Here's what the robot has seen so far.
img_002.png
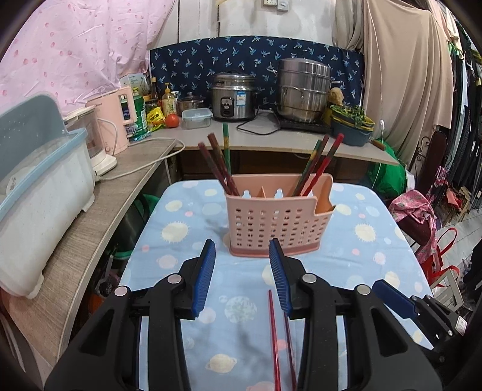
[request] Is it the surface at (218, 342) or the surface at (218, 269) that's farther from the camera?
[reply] surface at (218, 269)
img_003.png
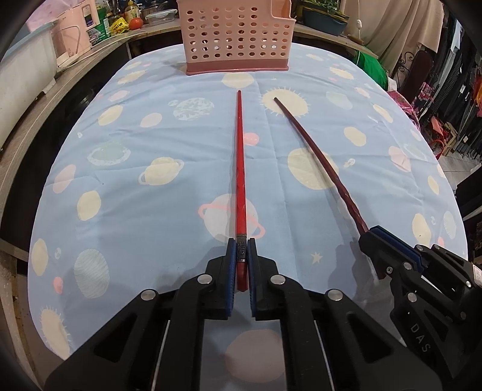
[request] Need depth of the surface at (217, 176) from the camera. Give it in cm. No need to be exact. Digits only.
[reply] 16
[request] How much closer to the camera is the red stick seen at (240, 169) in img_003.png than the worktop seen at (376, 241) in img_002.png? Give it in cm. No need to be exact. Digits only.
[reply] 19
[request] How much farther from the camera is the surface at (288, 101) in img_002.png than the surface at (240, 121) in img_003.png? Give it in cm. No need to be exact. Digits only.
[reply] 61
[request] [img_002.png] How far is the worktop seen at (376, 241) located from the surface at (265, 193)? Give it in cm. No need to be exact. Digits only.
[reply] 31
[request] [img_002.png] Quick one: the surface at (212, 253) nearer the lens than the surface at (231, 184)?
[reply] yes
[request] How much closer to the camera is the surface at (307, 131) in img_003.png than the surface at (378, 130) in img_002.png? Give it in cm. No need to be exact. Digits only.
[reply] 63
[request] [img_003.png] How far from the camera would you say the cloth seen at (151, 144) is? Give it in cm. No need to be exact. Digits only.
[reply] 18
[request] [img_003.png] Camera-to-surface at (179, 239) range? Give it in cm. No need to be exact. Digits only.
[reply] 14
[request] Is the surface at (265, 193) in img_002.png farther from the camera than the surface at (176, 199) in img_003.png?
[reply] yes
